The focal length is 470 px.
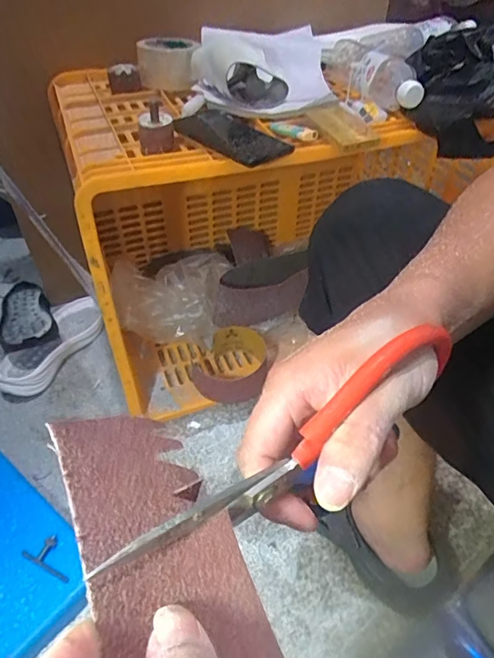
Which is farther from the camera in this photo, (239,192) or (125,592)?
(239,192)

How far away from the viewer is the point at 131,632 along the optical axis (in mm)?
151

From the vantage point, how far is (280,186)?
1074mm

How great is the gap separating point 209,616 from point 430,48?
2.343ft

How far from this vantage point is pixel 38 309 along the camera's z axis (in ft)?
3.23

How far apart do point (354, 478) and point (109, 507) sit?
0.10 meters

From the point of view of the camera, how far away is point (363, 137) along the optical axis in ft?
1.91

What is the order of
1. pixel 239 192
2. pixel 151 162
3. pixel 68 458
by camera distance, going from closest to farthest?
pixel 68 458, pixel 151 162, pixel 239 192

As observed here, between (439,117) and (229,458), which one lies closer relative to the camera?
(439,117)

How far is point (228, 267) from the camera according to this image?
99.2 cm

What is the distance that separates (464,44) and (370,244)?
372 millimetres

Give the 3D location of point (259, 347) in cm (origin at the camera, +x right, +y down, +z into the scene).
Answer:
(2.5, 3.7, 93.9)

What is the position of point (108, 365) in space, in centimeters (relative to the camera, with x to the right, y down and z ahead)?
(-27.9, 7.3, 95.2)

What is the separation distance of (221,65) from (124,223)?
1.400 ft

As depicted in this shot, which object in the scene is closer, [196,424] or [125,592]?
[125,592]

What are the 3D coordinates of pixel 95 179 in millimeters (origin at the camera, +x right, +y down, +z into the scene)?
(-168, -166, 526)

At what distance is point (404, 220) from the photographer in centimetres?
41.3

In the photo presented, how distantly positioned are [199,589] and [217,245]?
996 mm

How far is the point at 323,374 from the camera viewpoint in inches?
8.85

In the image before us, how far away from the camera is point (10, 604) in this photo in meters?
0.60

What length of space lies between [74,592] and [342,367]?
0.57 meters

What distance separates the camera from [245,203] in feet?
3.51

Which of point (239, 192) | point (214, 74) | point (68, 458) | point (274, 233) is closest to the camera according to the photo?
point (68, 458)
